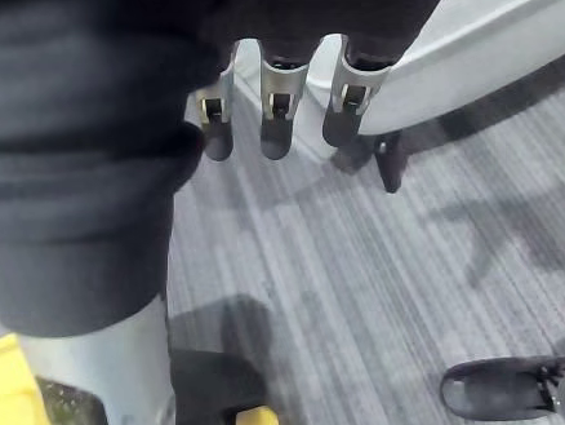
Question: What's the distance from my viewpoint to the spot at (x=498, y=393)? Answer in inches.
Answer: The spot at (x=498, y=393) sits about 20.3 in away.

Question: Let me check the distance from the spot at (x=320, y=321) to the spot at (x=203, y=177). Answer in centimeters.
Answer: It's about 41.4 cm.

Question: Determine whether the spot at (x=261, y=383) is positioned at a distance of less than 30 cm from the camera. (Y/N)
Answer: N.

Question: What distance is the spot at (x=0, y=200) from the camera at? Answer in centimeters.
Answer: It's about 4.3 cm away.

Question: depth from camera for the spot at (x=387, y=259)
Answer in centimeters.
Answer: 64.8 cm from the camera.

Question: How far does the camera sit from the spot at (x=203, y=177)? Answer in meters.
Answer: About 0.870 m.

